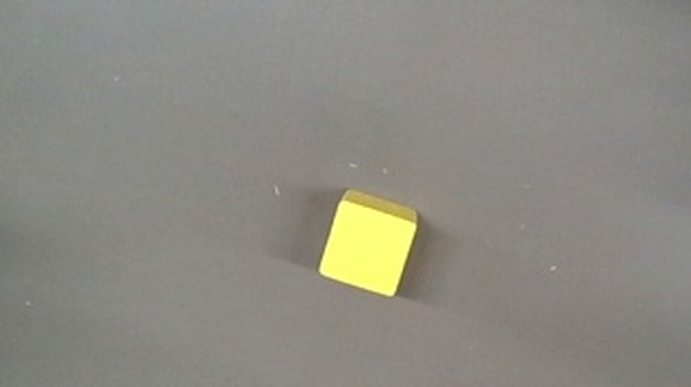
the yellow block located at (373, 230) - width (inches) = 1.9
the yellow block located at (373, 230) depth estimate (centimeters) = 51.5
